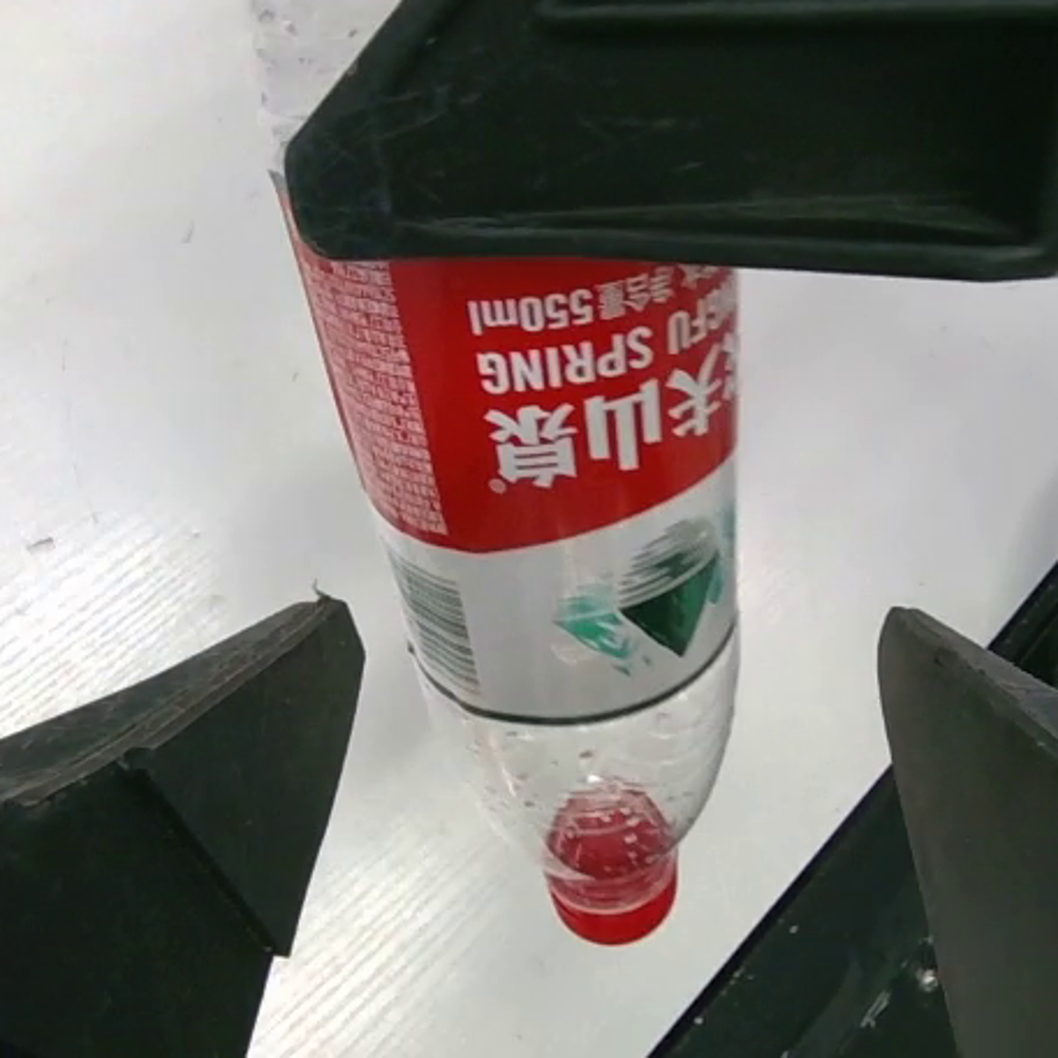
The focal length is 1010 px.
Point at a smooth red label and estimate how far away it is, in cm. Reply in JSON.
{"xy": [533, 373], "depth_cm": 12.8}
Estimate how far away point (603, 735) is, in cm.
17.2
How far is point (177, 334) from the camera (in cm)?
37.9
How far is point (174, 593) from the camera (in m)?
0.363
